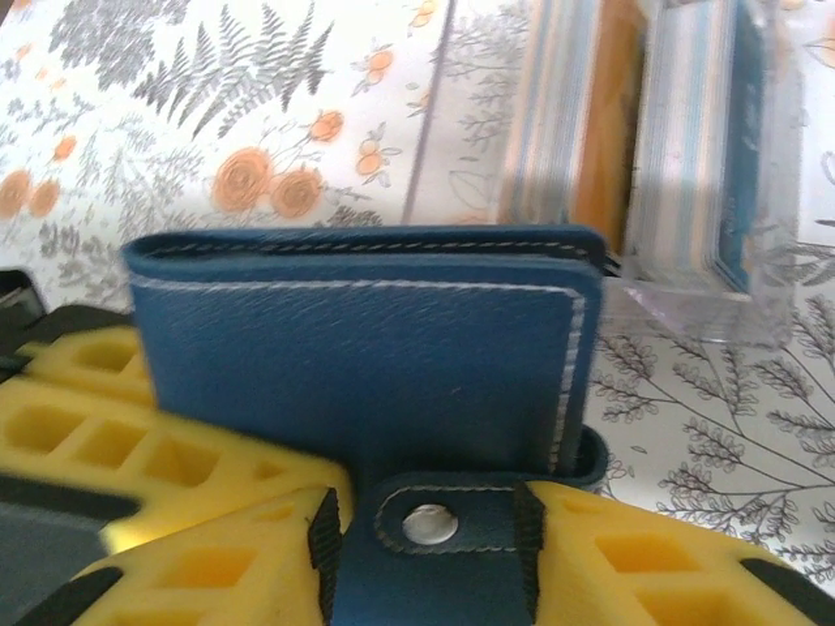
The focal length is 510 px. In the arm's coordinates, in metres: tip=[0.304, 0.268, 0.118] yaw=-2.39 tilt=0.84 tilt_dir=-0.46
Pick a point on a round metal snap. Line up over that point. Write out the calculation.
Round metal snap: pixel (431, 524)
Going straight down, the gripper lands at: (427, 506)
Gap right in the image ≈ 0.002 m
Gap up in the image ≈ -0.003 m
Image right, in the arm's axes = (cos(yaw), sin(yaw)) = (cos(-2.39), sin(-2.39)) = (-0.731, -0.683)
Image up, in the arm's axes = (-sin(yaw), cos(yaw)) = (0.683, -0.731)
Move = gap right × image right + gap up × image up = 0.002 × (-0.731, -0.683) + (-0.003) × (0.683, -0.731) = (-0.004, 0.001) m
Goal = tip + move = (0.304, 0.268) + (-0.004, 0.001) = (0.300, 0.269) m
Length of the move = √((-0.004)² + 0.001²) = 0.004 m
Lined up before the move (within 0.02 m)? 0.004 < 0.02, so yes
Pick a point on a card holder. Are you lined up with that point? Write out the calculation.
Card holder: pixel (384, 351)
Going straight down, the gripper lands at: (427, 506)
Gap right in the image ≈ 0.003 m
Gap up in the image ≈ 0.023 m
Image right, in the arm's axes = (cos(yaw), sin(yaw)) = (cos(-2.39), sin(-2.39)) = (-0.731, -0.683)
Image up, in the arm's axes = (-sin(yaw), cos(yaw)) = (0.683, -0.731)
Move = gap right × image right + gap up × image up = 0.003 × (-0.731, -0.683) + 0.023 × (0.683, -0.731) = (0.014, -0.019) m
Goal = tip + move = (0.304, 0.268) + (0.014, -0.019) = (0.318, 0.249) m
Length of the move = √(0.014² + (-0.019)²) = 0.024 m
Lined up (within 0.02 m)? 0.024 ≥ 0.02, so no
